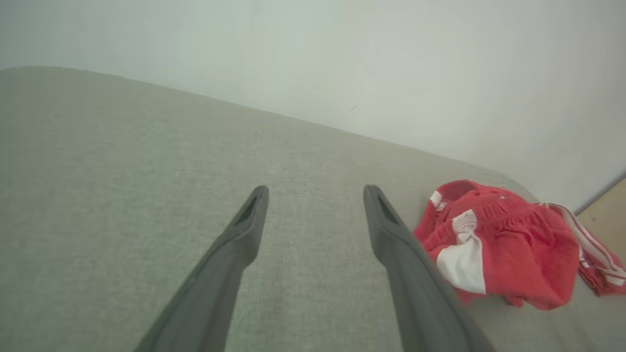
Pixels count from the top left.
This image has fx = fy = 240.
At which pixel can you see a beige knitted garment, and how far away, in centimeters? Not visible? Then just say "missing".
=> missing
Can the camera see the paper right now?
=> No.
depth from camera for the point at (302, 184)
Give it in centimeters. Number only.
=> 27.0
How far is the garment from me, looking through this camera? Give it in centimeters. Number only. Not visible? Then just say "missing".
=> 18.5
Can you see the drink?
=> No.
